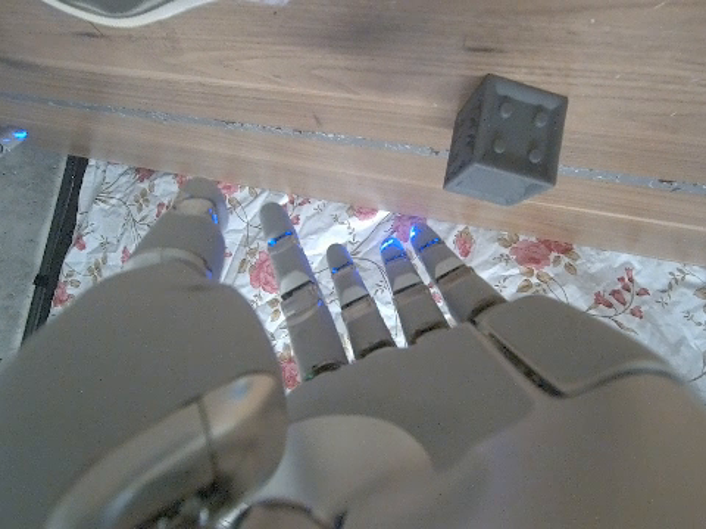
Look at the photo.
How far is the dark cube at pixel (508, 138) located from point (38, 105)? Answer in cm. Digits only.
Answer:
57.7
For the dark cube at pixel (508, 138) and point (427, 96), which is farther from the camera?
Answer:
point (427, 96)
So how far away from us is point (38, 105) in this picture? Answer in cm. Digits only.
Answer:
45.5
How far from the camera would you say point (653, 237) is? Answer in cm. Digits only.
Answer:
40.0
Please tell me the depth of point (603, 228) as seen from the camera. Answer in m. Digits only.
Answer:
0.410
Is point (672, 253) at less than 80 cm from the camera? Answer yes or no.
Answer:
Yes.
